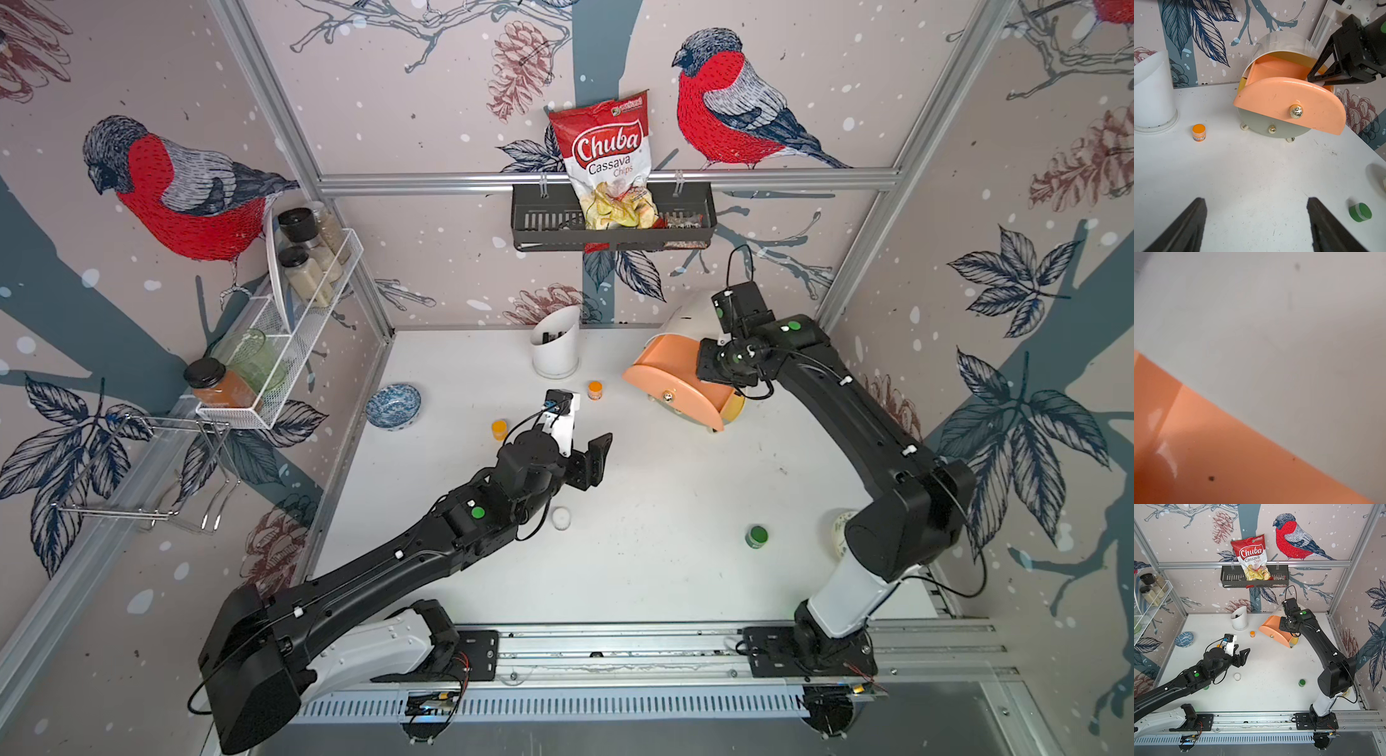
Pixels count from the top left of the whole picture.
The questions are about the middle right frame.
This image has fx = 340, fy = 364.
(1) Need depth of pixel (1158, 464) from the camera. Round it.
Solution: 19 cm
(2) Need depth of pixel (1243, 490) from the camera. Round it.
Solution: 16 cm
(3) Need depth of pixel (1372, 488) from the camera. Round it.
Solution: 6 cm
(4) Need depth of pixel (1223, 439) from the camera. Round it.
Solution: 17 cm
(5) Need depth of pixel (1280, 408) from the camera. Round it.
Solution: 8 cm
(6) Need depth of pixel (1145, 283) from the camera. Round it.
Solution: 12 cm
